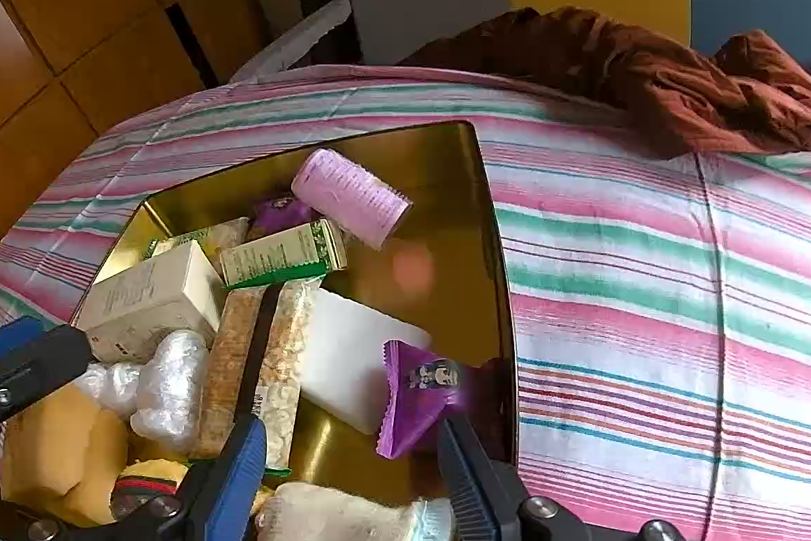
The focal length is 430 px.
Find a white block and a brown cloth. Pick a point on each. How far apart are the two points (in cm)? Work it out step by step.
White block: at (353, 367), depth ≈ 20.4 cm
Brown cloth: at (674, 81), depth ≈ 22.8 cm
Difference in the image plane ≈ 32.7 cm
Depth difference = 22.8 − 20.4 = 2.4 cm
Total distance = √(difference in the image plane² + depth difference²) = √(32.7² + 2.4²) = 32.8 cm
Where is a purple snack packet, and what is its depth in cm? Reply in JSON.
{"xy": [419, 387], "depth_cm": 16.6}
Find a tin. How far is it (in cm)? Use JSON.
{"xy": [492, 241], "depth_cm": 19.1}
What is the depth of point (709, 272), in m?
0.188
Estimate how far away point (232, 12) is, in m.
1.080
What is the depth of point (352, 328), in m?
0.218
